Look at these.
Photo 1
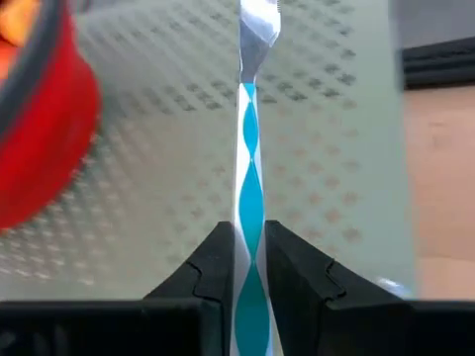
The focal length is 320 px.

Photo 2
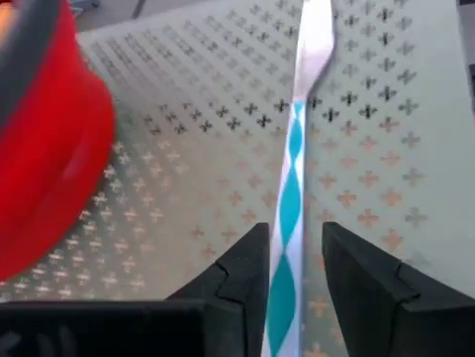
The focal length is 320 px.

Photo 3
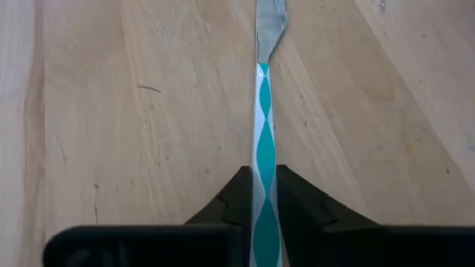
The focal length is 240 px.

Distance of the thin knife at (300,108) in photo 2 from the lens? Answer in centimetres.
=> 14.7 centimeters
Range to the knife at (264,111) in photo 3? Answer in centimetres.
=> 9.2 centimeters
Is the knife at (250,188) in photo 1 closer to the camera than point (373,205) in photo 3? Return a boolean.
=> False
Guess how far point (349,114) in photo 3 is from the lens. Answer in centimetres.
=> 9.2 centimeters
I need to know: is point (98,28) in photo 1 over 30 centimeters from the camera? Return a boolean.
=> False
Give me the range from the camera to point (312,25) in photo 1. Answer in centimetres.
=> 17.8 centimeters
